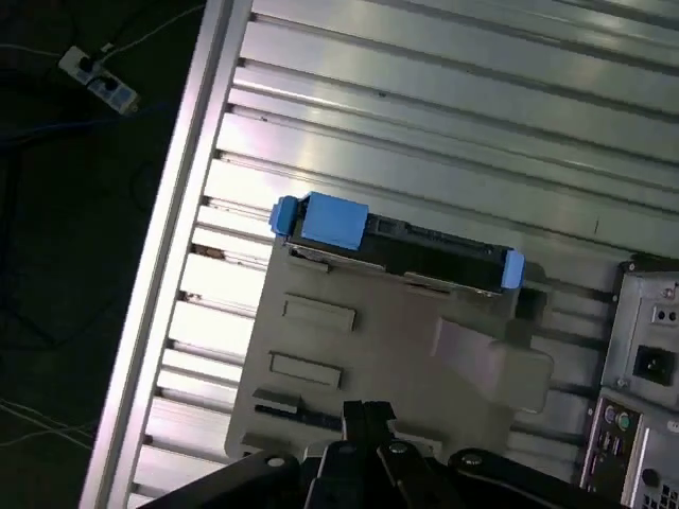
the tray near x=361, y=355 z distance from camera:
33.3 cm
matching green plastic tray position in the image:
No matching green plastic tray in this image
